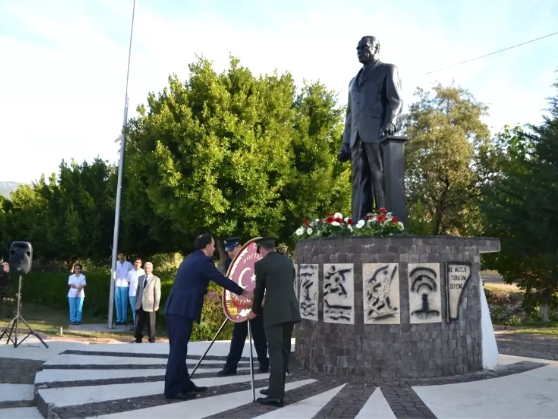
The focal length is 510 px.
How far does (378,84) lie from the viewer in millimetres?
8434

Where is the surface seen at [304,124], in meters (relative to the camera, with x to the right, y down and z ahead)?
(1.07, -3.53, 21.20)

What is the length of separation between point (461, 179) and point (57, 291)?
72.5ft

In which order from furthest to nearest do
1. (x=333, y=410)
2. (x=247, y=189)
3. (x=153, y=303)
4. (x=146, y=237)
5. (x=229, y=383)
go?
(x=146, y=237) → (x=247, y=189) → (x=153, y=303) → (x=229, y=383) → (x=333, y=410)

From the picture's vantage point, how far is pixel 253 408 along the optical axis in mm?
5504

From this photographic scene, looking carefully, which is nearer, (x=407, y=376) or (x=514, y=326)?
(x=407, y=376)

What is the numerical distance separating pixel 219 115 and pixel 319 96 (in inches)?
211

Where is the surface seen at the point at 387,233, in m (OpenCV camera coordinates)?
(1.52, 0.34, 7.14)

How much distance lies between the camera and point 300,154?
68.7 ft

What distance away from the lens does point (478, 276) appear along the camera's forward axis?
7.58m

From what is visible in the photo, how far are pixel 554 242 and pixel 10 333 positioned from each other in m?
15.5

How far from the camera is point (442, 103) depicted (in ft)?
101

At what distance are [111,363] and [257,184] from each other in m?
11.2

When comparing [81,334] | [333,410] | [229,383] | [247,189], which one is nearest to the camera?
[333,410]

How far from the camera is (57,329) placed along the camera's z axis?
15.1 metres

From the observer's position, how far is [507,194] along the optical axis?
17842 millimetres

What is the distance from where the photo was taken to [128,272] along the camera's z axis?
15.9 metres

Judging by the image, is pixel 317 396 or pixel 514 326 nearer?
pixel 317 396

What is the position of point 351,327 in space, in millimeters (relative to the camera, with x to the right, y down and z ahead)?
(997, 1613, 6972)

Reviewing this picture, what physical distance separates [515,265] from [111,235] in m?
17.9

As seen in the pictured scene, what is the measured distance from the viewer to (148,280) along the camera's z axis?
455 inches

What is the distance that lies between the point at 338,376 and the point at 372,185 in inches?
126

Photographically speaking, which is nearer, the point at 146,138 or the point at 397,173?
the point at 397,173
